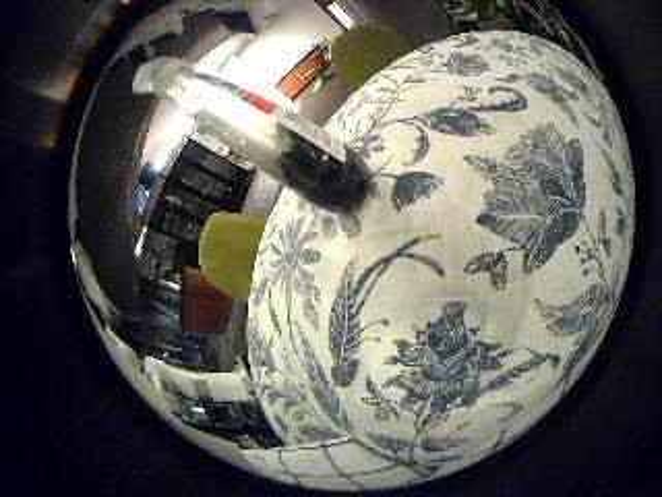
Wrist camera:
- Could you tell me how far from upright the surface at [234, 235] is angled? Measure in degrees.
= 16
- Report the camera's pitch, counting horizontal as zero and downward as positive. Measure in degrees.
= 47
